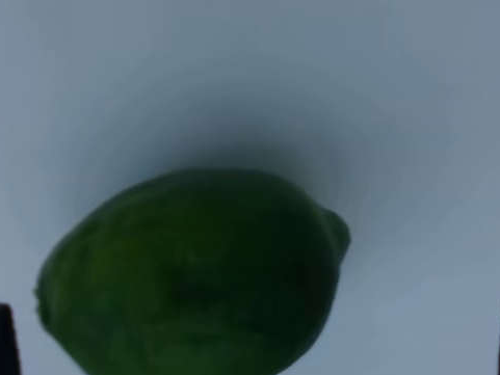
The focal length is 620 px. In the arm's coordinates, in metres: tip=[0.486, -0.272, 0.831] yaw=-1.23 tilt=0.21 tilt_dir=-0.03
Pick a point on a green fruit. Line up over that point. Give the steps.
Green fruit: at (191, 282)
Going straight down, the gripper lands at: (240, 255)
Error right in the image ≈ -0.012 m
Error up in the image ≈ -0.005 m
Image right, in the arm's axes = (cos(yaw), sin(yaw)) = (cos(-1.23), sin(-1.23)) = (0.334, -0.942)
Image up, in the arm's axes = (-sin(yaw), cos(yaw)) = (0.942, 0.334)
Move = error right × image right + error up × image up = -0.012 × (0.334, -0.942) + (-0.005) × (0.942, 0.334) = (-0.009, 0.010) m
Goal = tip + move = (0.486, -0.272) + (-0.009, 0.010) = (0.477, -0.262) m
Distance to move = √((-0.009)² + 0.010²) = 0.013 m
Lined up already (within 0.02 m)? 0.013 < 0.02, so yes
